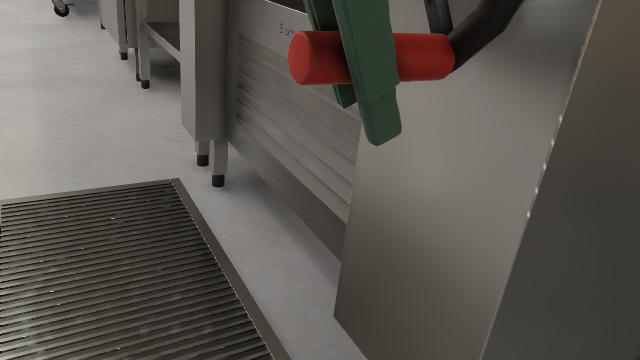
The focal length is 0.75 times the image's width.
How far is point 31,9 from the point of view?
8.941 ft

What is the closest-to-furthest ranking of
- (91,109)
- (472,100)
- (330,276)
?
(472,100) → (330,276) → (91,109)

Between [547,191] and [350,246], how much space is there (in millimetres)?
220

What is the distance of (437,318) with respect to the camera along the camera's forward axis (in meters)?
0.370

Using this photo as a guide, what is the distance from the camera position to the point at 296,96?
651mm

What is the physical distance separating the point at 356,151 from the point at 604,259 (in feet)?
0.873

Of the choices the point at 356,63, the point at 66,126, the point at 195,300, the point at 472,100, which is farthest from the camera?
the point at 66,126

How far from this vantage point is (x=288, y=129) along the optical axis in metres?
0.686

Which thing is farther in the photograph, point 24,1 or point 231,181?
point 24,1

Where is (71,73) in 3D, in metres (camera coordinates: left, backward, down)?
(0.858, -1.668, -0.368)

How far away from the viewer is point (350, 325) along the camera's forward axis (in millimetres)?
489

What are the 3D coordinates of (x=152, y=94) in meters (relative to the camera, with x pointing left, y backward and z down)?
(0.538, -1.550, -0.274)

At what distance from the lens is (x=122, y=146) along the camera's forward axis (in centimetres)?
115.9

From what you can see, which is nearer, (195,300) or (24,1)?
(195,300)

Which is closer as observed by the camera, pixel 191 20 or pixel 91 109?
pixel 191 20

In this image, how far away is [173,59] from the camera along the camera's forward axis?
200.6 centimetres

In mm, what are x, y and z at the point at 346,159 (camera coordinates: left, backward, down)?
(-31, -568, -24)

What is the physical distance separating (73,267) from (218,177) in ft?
1.148

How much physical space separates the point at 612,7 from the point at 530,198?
10.8 centimetres

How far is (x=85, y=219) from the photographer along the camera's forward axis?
0.856 m

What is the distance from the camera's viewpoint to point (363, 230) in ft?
1.461

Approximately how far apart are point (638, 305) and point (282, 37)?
0.521 metres

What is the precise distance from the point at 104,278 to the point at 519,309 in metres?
0.598
